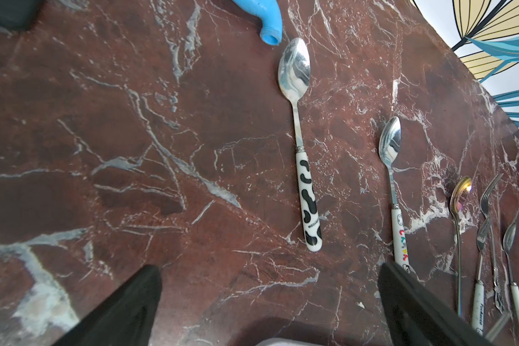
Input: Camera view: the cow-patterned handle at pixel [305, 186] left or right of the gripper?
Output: right
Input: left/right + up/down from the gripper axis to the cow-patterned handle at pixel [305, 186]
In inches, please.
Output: right: 1.3 / down: 1.5
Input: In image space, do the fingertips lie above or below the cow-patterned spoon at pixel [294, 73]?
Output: below
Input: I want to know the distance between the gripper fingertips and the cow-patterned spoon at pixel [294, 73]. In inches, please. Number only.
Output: 6.4
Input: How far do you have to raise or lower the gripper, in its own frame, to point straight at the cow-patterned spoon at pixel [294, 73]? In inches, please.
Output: up: 1.8
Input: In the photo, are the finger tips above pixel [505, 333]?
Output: yes
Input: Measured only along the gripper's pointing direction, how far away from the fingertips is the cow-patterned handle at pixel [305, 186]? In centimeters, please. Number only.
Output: 10.6
